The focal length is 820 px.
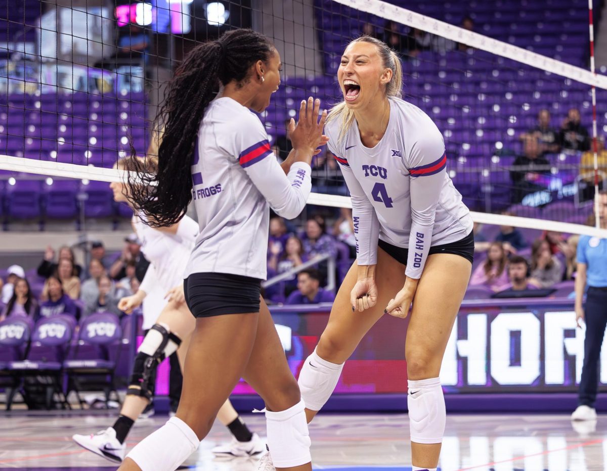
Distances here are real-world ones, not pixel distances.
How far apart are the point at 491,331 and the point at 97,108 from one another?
1067 centimetres

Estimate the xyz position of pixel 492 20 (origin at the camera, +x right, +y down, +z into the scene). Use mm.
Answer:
(4145, -4709, 17844)

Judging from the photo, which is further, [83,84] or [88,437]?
[83,84]

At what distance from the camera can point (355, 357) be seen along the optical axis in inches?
319

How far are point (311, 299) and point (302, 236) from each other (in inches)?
126

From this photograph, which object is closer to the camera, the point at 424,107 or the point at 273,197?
the point at 273,197

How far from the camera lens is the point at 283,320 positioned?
27.1 ft

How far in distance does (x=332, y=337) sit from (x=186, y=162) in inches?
49.8

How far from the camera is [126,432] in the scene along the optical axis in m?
5.05

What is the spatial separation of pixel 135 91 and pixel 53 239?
141 inches

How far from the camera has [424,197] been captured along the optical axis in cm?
362

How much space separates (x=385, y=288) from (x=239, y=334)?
119cm

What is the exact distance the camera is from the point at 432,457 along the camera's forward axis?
3502 millimetres

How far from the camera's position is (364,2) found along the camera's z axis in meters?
5.12

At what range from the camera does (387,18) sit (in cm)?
516

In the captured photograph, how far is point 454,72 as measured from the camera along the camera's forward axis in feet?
53.9

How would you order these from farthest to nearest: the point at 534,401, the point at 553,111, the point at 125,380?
the point at 553,111 → the point at 125,380 → the point at 534,401

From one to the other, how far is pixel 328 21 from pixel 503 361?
12.1 meters

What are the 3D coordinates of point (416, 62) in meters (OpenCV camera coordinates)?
(2.18, -3.35, 15.77)

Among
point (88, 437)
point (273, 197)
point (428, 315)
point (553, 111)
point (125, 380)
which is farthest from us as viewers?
point (553, 111)

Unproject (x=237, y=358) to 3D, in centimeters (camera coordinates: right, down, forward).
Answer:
(-24, 45, 296)

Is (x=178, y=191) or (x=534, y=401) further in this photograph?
(x=534, y=401)

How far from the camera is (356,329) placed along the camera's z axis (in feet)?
12.8
